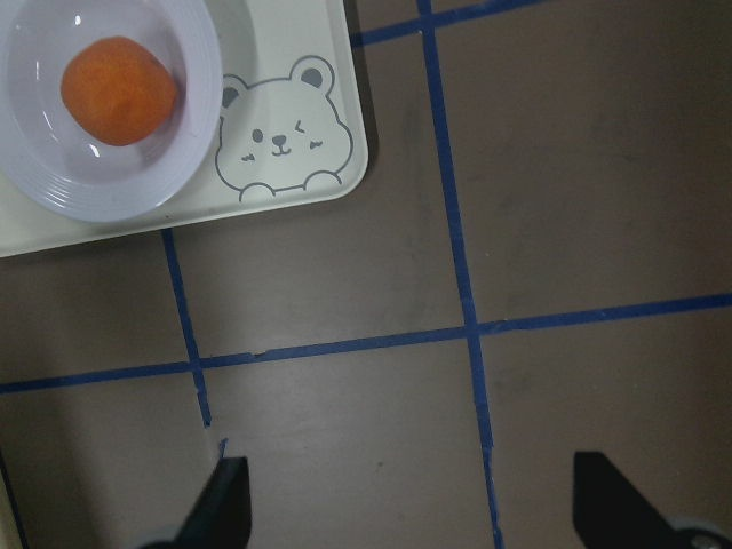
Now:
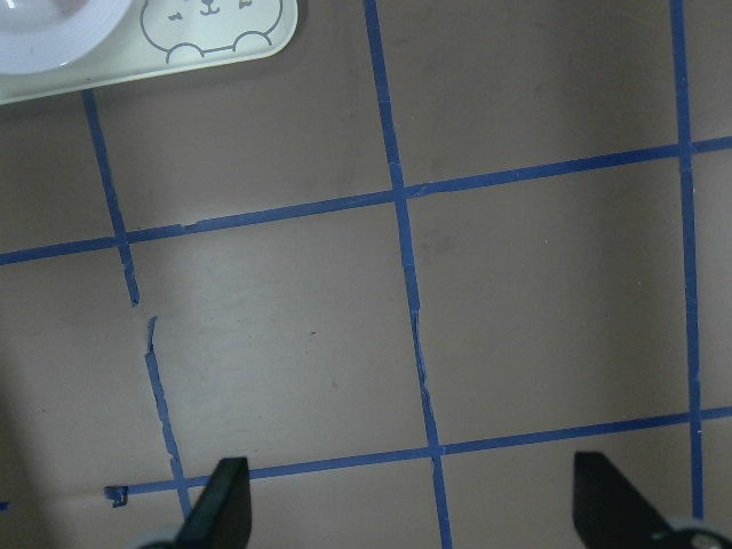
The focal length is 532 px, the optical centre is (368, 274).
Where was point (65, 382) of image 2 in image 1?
[142, 494]
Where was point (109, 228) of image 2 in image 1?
[184, 353]
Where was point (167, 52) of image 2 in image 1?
[240, 191]
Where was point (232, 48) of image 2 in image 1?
[303, 187]
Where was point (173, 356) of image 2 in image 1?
hidden
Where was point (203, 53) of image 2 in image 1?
[274, 191]
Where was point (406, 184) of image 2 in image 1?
[479, 321]
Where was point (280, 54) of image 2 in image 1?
[351, 194]
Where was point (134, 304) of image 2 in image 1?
[206, 426]
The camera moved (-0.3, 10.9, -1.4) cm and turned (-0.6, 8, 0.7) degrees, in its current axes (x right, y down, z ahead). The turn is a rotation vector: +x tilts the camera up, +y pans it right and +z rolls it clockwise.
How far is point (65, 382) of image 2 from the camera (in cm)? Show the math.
Same point in image 1: (142, 494)
Lens distortion: small
Corrected for the turn = (142, 494) rotated by (0.6, -8, -0.7) degrees = (52, 507)
Parallax in y = 507 − 382 = 125 px
Pixels from centre = 507 − 274 = 233 px
Depth = (focal length × move down − pixels from centre × move ahead) / parallax = (532 × 10.9 − 233 × (-1.4)) / 125 = (5798.8 − (-326.2)) / 125 = 6125 / 125 = 49.0 cm
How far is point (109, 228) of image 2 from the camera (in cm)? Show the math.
Same point in image 1: (184, 353)
Lens distortion: small
Corrected for the turn = (184, 353) rotated by (0.6, -8, -0.7) degrees = (97, 355)
Parallax in y = 355 − 228 = 127 px
Pixels from centre = 355 − 274 = 81 px
Depth = (focal length × move down − pixels from centre × move ahead) / parallax = (532 × 10.9 − 81 × (-1.4)) / 127 = (5798.8 − (-113.4)) / 127 = 5912.2 / 127 = 46.6 cm
